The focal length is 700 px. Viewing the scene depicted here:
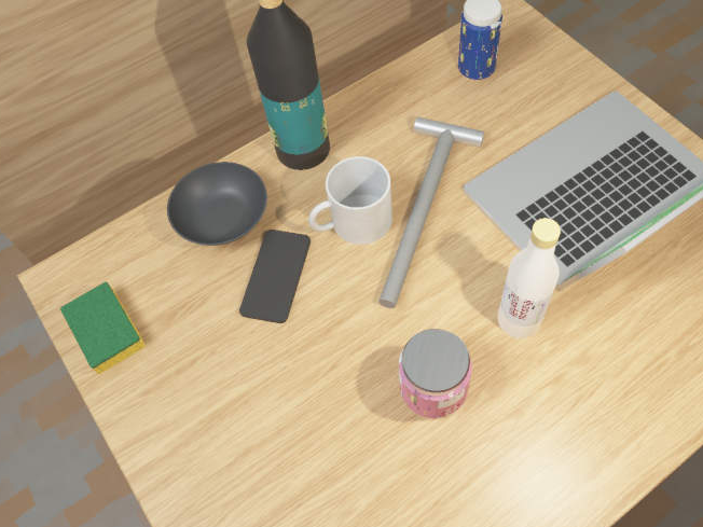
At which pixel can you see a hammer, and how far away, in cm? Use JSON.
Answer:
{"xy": [425, 198], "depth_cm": 104.6}

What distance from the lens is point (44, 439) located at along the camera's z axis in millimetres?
1844

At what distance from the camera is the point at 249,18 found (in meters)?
1.23

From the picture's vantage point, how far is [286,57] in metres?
0.92

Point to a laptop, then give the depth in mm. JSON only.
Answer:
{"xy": [601, 184], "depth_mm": 1050}

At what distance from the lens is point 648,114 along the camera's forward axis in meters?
1.12

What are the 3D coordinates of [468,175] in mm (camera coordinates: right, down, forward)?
(183, -138, 1092)

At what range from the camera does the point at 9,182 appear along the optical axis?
3.889 ft

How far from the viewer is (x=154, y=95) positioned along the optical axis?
48.47 inches

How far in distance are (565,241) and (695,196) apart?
224mm

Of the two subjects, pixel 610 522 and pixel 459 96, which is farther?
pixel 459 96

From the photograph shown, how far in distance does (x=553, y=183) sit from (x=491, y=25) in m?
0.27

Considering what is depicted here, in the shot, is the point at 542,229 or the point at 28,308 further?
the point at 28,308

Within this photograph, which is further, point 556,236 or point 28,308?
point 28,308

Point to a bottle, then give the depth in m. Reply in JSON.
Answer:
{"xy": [288, 81], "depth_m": 0.951}

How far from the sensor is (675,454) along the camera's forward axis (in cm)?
86.1

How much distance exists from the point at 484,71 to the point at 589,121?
19.1cm

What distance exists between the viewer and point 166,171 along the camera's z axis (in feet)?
4.54

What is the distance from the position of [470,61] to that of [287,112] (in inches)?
13.53

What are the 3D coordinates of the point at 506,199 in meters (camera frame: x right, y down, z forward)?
(0.233, -0.096, 1.050)

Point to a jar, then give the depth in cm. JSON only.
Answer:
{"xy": [480, 37], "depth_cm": 109.9}
